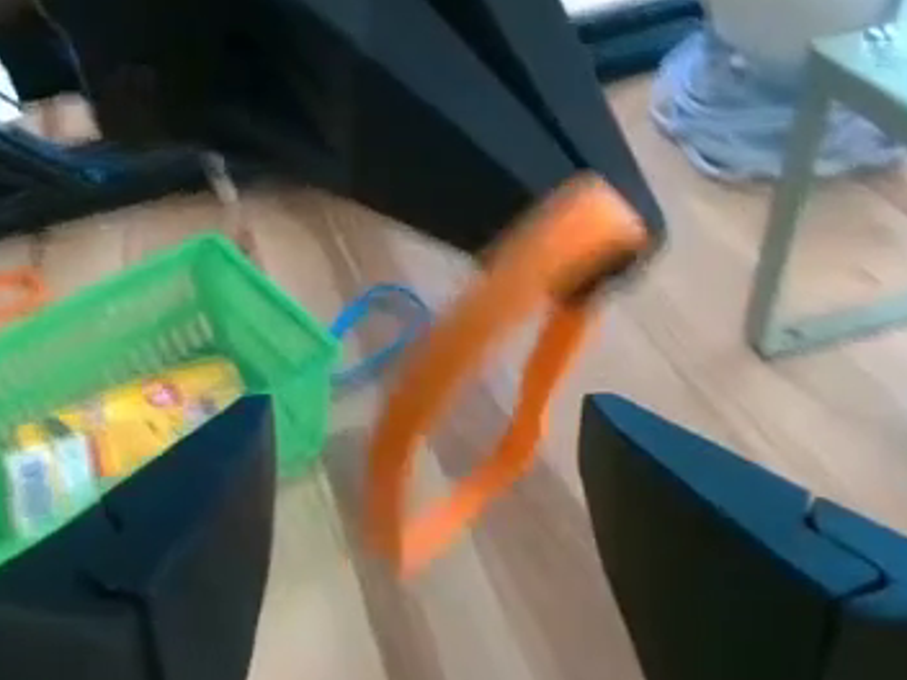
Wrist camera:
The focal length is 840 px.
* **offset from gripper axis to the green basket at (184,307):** left by 9.5 centimeters, then down by 9.3 centimeters
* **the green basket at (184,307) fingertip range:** 29.3 centimeters
